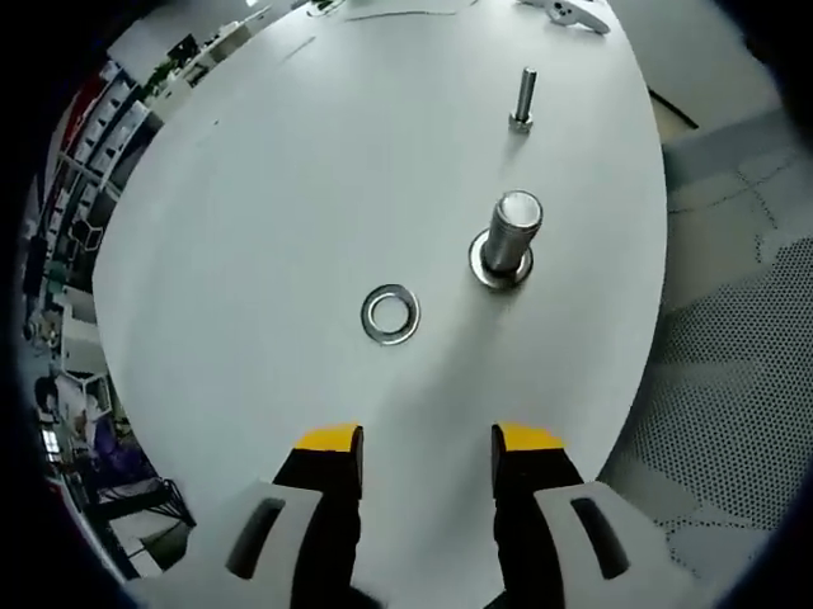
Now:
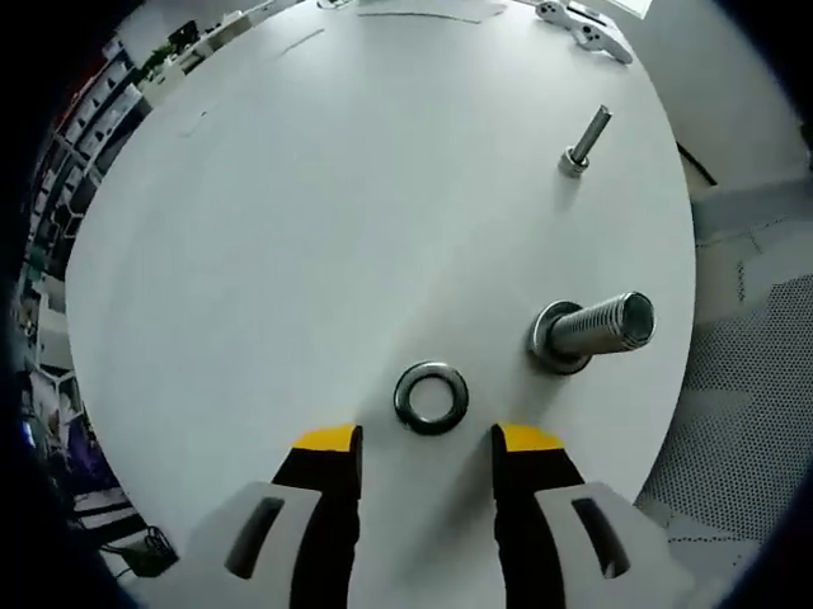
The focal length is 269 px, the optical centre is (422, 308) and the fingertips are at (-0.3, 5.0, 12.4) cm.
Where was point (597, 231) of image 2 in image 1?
[545, 177]
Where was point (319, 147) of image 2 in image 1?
[314, 141]
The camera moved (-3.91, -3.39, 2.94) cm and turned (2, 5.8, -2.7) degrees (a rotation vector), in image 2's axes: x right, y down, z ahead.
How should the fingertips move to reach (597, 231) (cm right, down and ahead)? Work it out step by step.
Match in image 1: (545, 177)
Lens distortion: too large to triangulate
Depth by eye: about 14.5 cm
Right of the camera: about 11.6 cm
Down from the camera: about -5.1 cm
From the fingertips = (right, down, depth) - fingertips = (11.6, -5.1, 14.5) - (-0.3, 5.0, 12.4) = (11.9, -10.1, 2.1) cm
Between the fingers? no
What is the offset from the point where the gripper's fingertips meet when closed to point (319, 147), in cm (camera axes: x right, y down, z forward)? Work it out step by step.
Match in image 1: (314, 141)
Lens distortion: too large to triangulate
Depth by eye: about 16.4 cm
Right of the camera: about -7.7 cm
Down from the camera: about -12.0 cm
From the fingertips = (right, down, depth) - fingertips = (-7.7, -12.0, 16.4) - (-0.3, 5.0, 12.4) = (-7.4, -17.0, 4.0) cm
Between the fingers? no
